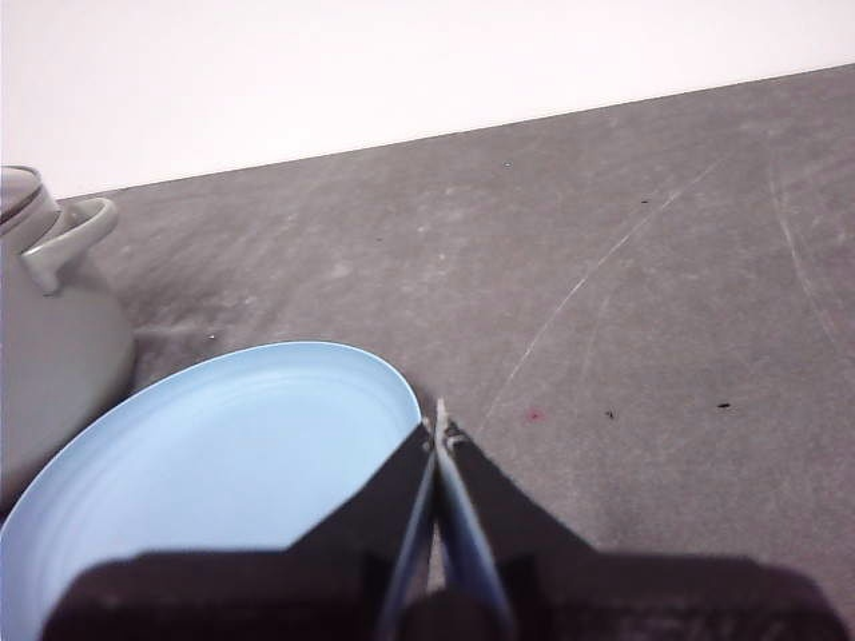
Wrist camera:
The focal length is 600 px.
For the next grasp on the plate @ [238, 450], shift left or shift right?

left

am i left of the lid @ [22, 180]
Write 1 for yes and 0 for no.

0

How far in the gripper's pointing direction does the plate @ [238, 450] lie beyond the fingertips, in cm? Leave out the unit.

16.3

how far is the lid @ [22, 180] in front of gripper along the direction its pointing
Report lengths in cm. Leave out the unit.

25.5

